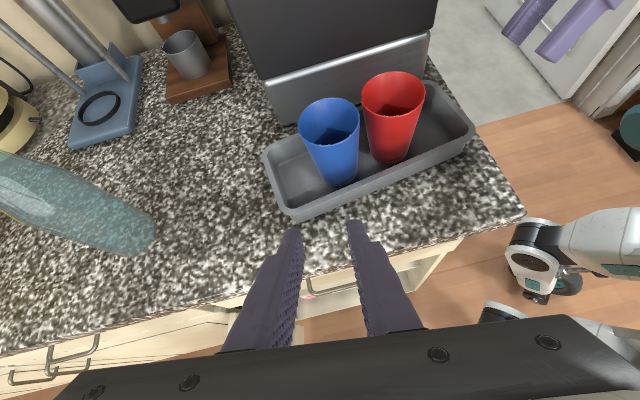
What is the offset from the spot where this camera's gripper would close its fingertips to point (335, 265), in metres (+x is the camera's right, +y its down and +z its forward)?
(0.016, 0.055, 0.153)

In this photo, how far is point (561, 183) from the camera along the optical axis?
1.25 metres

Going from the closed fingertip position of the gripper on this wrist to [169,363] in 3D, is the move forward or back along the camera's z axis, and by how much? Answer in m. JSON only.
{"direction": "back", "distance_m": 0.132}

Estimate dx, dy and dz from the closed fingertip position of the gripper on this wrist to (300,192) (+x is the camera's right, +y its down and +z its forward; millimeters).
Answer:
(-32, -39, 202)

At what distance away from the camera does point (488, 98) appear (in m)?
1.51

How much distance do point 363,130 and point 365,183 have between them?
12.3cm

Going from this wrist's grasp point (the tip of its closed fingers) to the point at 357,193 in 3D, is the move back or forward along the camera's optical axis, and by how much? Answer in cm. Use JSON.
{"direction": "forward", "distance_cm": 16.7}

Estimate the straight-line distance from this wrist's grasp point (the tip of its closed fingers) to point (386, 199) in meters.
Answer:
0.20

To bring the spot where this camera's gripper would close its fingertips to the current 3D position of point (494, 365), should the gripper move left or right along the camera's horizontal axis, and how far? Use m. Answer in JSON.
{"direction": "right", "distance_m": 0.033}

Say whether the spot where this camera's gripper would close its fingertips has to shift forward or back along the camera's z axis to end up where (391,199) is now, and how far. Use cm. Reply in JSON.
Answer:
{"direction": "forward", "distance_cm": 17.6}

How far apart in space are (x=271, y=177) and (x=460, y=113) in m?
0.26

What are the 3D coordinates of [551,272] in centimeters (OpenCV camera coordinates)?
(60.8, 19.0, 74.0)

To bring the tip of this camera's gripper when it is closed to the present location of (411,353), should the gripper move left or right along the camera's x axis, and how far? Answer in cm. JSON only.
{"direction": "right", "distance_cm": 1.7}

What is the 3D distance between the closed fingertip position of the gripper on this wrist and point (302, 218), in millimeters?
171

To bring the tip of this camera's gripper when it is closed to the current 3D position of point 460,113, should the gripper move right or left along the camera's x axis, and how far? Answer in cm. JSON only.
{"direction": "right", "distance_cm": 18.1}

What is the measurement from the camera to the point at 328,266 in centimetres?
35.9

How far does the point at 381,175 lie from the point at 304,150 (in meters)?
0.14

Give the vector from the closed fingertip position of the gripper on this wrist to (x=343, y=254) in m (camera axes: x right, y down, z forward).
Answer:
(0.026, 0.041, 0.154)

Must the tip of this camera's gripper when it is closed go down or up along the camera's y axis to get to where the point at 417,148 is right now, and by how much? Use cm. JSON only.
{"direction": "up", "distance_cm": 10.3}

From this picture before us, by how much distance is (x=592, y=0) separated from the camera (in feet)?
0.67
